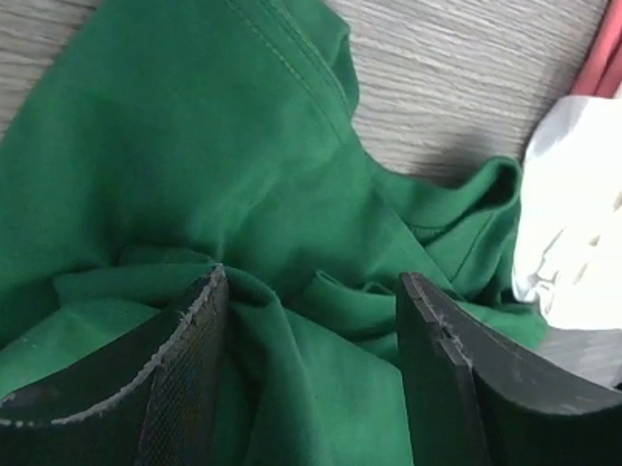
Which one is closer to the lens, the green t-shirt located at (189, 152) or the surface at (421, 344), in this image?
The surface at (421, 344).
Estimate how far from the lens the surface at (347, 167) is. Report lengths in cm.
21.8 centimeters.
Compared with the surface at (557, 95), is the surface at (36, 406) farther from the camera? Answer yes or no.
No.
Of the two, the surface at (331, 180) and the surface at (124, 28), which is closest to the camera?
The surface at (124, 28).
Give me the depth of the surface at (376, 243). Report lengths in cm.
23.8 centimeters.
